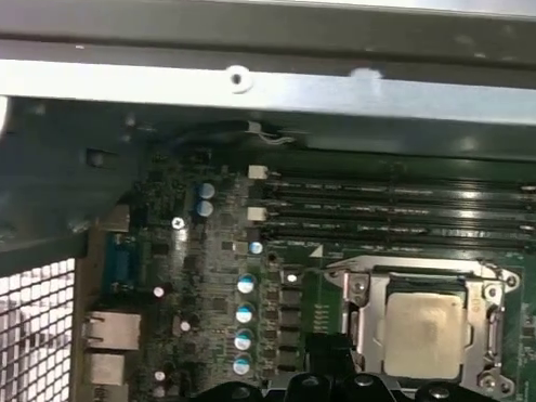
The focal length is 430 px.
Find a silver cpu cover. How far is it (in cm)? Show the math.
Location: (422, 316)
Endpoints: (343, 321), (501, 329)
Size in the image = √((501 − 343)² + (329 − 321)²) = 158 px
Actual size ≈ 8.1 cm
Distance = focal length × actual size / size in the image = 430 × 8.1 / 158 = 22.0 cm
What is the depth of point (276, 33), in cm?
7.5
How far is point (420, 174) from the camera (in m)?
0.22
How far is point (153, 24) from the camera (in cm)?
7.5
